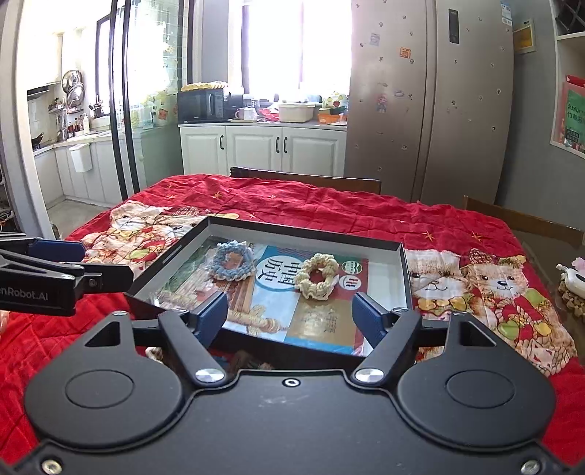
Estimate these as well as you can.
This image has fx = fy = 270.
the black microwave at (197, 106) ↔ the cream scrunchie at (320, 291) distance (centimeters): 206.2
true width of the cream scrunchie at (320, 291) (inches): 2.1
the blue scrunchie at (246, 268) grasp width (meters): 0.060
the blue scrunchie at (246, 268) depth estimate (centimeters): 36.3
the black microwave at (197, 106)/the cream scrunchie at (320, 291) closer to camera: cream scrunchie
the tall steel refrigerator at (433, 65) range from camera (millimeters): 1042
